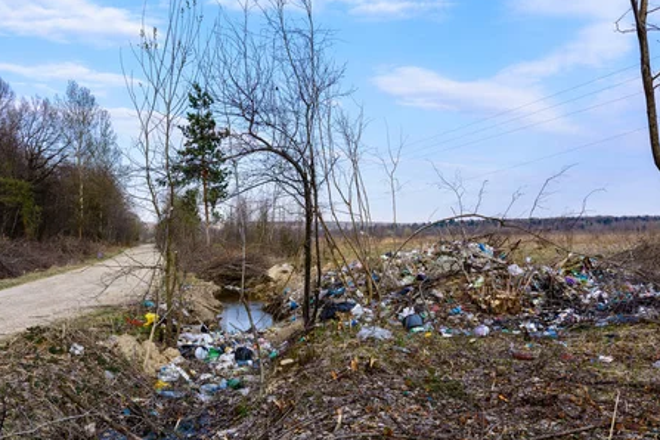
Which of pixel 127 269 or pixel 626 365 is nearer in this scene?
pixel 626 365

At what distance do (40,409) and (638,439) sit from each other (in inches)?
192

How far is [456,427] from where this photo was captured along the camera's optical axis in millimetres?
4110

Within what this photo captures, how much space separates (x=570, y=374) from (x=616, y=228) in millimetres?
15490

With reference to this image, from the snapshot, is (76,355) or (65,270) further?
(65,270)

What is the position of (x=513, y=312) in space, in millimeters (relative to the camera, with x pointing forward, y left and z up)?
(9490, -2952, -1498)

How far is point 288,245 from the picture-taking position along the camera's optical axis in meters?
20.2

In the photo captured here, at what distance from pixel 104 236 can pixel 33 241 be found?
747 cm

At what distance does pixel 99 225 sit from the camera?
109 ft

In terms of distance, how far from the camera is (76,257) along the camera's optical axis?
80.1 ft

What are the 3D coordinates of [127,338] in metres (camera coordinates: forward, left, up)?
(7.99, 2.85, -1.68)

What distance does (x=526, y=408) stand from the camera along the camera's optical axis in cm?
448

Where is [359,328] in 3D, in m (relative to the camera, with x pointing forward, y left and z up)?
(7.95, -0.40, -1.49)

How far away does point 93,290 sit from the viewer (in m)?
12.9

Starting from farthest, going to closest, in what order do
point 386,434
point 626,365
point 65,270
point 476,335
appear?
1. point 65,270
2. point 476,335
3. point 626,365
4. point 386,434

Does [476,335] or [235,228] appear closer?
[476,335]

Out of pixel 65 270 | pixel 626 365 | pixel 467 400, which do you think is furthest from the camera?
pixel 65 270

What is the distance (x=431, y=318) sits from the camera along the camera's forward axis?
8824 mm

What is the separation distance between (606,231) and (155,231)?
15.1 metres

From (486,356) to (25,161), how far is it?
3049cm

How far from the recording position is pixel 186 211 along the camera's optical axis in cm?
855

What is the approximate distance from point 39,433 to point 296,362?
2882mm

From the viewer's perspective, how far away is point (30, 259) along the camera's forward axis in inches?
815
